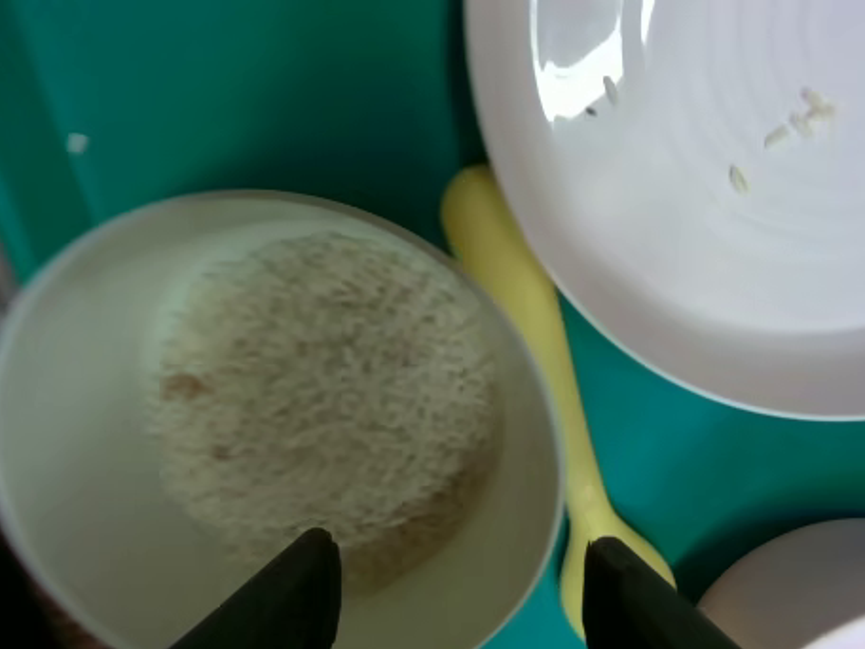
**Question:** Quick sanity check: is the yellow spoon @ [524, 302] closer than 6cm to the end effector tips? Write 1 for yes and 0 for no.
**Answer:** 0

